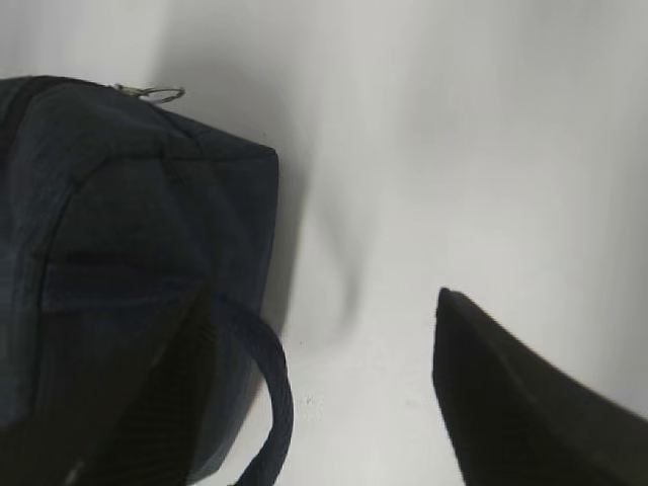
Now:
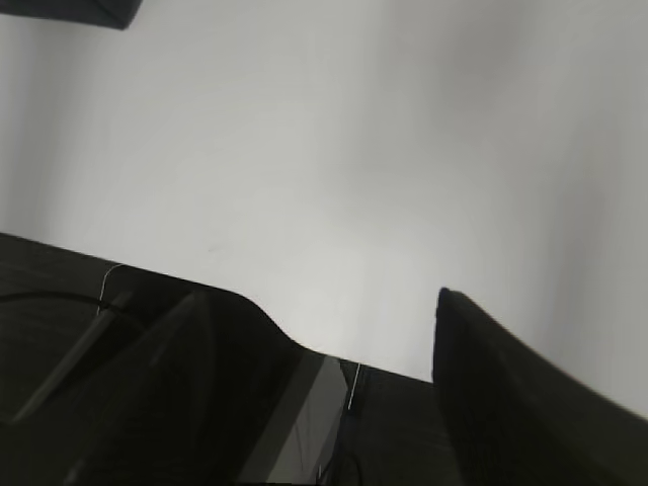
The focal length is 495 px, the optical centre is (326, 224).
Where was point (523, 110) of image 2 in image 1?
out of view
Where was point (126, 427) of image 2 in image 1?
on the gripper
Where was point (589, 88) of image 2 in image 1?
out of view
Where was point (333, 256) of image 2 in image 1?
out of view
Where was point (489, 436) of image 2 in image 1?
on the gripper
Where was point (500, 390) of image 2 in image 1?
on the gripper
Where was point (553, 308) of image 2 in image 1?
out of view
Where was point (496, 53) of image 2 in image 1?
out of view
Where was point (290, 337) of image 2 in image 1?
out of view
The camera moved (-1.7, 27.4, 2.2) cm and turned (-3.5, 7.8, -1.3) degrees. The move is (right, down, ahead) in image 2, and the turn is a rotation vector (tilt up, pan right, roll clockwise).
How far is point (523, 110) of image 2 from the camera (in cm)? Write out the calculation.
In image 1: out of view, so can't triangulate
Depth by eye ≈ 30.7 cm
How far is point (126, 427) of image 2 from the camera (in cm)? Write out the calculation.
In image 1: it moves with the camera, so can't triangulate
Depth by eye ≈ 7.2 cm
